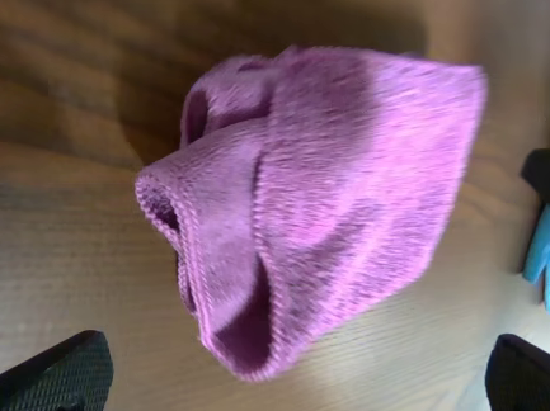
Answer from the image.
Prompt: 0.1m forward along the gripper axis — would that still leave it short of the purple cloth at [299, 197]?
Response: no

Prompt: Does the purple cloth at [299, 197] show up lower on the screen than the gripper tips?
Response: no

